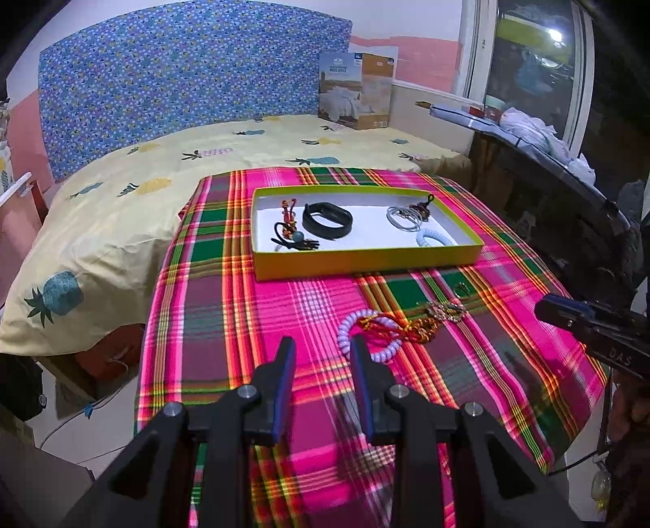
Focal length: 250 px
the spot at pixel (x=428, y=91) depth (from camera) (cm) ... 108.6
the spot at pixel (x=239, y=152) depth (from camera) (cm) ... 79.4
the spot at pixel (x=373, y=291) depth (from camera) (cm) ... 23.9
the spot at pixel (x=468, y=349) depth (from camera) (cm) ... 19.6
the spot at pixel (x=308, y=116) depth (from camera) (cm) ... 141.2
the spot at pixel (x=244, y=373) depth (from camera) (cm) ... 16.7
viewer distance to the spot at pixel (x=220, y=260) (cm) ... 25.1
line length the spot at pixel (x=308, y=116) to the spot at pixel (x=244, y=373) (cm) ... 169.5
